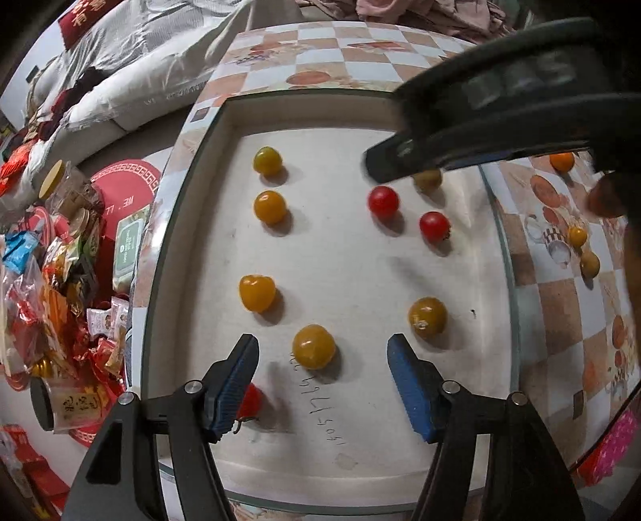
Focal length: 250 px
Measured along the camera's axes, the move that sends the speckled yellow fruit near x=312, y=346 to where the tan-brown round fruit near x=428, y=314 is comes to 6.1 cm to the right, 1.5 cm up and 0.1 cm forward.
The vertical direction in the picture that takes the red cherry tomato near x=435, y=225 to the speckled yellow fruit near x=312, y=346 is down.
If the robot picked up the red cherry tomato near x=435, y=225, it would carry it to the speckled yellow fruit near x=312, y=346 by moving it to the left in the frame.
